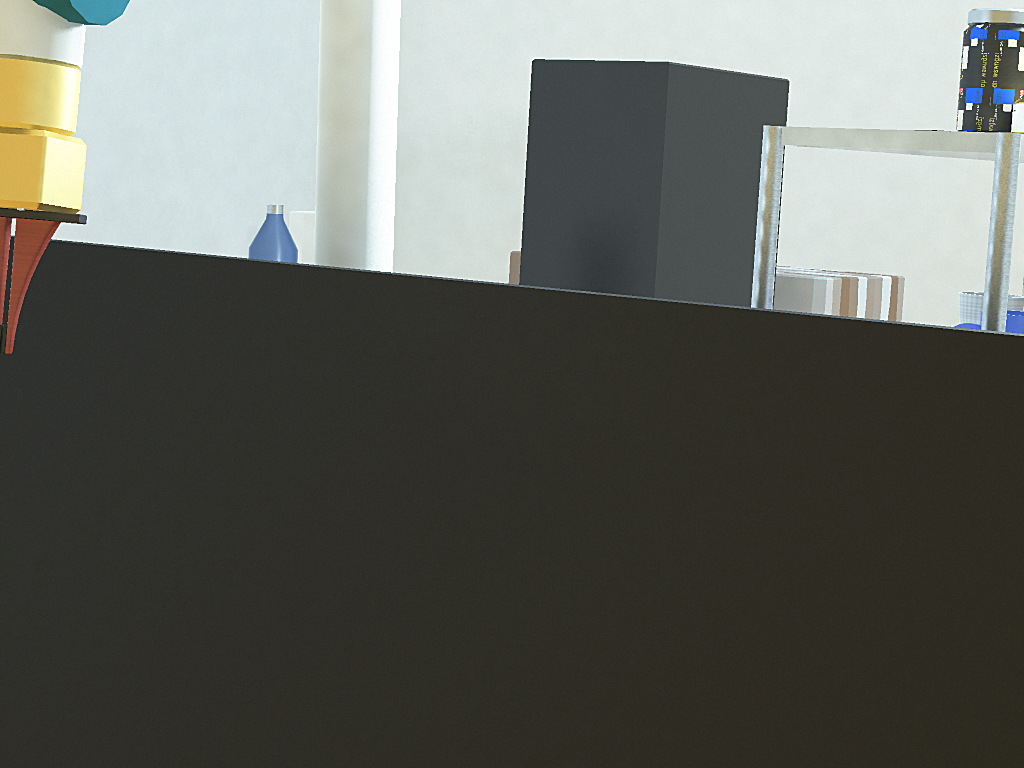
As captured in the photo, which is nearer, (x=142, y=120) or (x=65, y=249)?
(x=65, y=249)

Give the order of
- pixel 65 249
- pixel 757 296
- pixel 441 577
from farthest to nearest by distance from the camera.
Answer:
1. pixel 757 296
2. pixel 65 249
3. pixel 441 577

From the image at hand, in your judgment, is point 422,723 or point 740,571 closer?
point 740,571

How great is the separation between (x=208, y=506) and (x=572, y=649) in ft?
1.17

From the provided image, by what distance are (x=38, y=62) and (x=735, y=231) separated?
284.7 centimetres

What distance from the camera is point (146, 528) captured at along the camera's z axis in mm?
1672

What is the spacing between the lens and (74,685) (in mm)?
1732

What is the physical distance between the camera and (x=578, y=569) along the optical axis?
4.683 ft

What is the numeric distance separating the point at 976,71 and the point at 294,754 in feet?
2.87

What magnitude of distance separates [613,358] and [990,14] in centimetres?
67.3

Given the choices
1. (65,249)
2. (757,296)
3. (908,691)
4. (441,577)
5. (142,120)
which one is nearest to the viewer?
(908,691)

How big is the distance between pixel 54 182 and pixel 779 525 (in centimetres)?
51.9

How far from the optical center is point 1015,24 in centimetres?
186.2

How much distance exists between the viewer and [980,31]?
6.133 ft

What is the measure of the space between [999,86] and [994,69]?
0.02 meters

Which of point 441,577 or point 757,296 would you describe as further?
point 757,296

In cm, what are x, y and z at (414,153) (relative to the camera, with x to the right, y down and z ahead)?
(-28.7, -67.9, 600.9)

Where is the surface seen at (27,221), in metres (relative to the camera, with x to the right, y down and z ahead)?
(-0.314, -0.105, 1.324)

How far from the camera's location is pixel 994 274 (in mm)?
1708

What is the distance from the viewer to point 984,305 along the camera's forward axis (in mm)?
1717

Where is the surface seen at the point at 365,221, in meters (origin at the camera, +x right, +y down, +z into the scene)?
(-0.125, -0.139, 1.744)

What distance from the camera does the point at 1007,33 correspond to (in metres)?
1.86

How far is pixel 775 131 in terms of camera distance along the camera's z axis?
189.9cm
